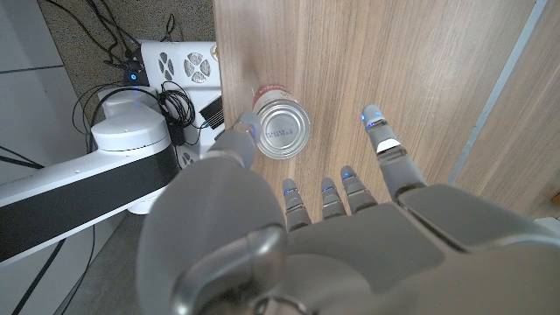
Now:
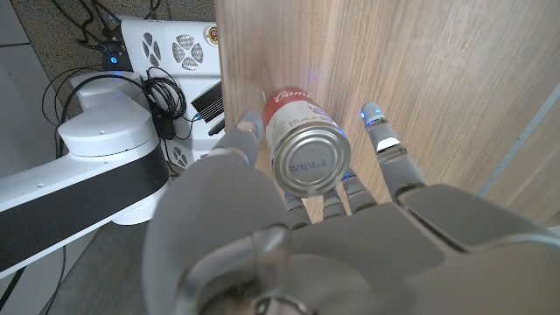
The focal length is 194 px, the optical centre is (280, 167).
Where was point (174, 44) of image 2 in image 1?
[185, 61]
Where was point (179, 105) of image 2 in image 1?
[189, 114]
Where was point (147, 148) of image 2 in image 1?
[161, 146]
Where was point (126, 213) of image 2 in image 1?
[140, 203]
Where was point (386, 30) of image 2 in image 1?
[343, 38]
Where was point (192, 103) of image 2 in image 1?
[200, 112]
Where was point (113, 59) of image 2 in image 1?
[133, 76]
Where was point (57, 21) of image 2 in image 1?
[87, 46]
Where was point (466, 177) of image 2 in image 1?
[435, 161]
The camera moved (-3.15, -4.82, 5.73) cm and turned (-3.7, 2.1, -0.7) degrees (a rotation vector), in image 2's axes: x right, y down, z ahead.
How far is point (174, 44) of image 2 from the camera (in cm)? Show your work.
Same point in image 1: (185, 61)
Lens distortion: small, but non-square pixels can throw off triangulation
Depth ≈ 62.4 cm
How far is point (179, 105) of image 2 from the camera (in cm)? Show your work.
Same point in image 1: (189, 114)
Lens distortion: small
Corrected for the turn = (189, 114) rotated by (3.7, -2.1, 0.7) degrees = (179, 98)
Disparity in y = 98 - 105 = -7 px, too small to triangulate
Depth ≈ 74.4 cm
